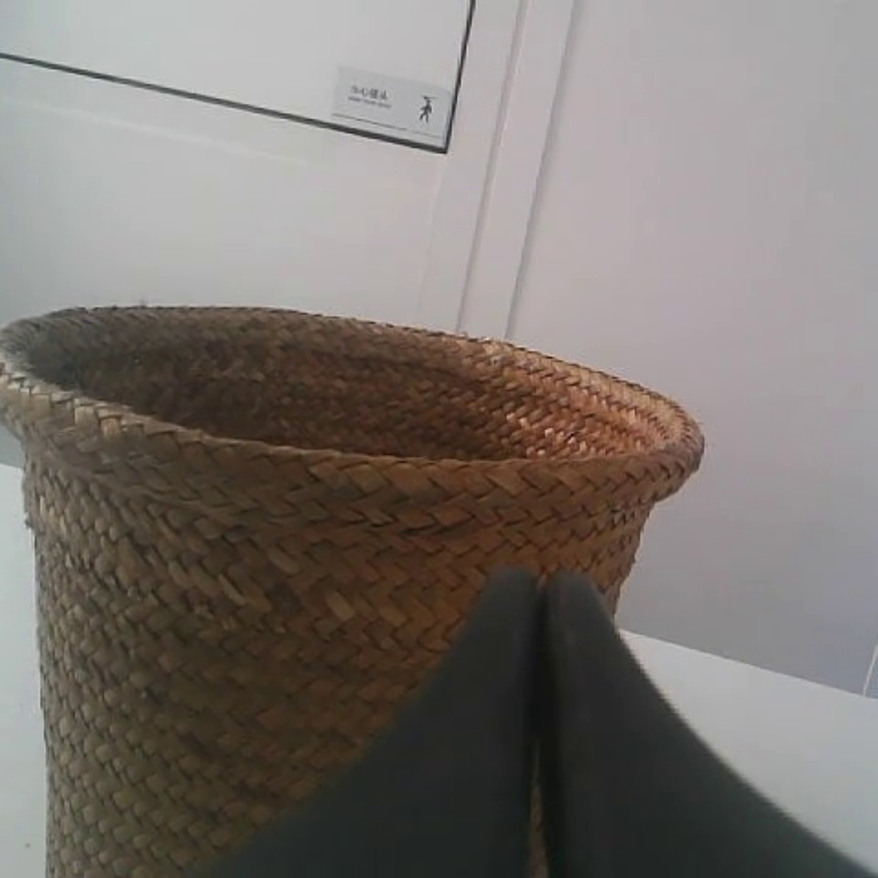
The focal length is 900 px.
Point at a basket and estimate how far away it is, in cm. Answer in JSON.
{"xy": [278, 498], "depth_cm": 23.3}
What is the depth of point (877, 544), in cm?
103.7
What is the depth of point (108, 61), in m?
1.030
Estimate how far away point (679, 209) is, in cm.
99.4
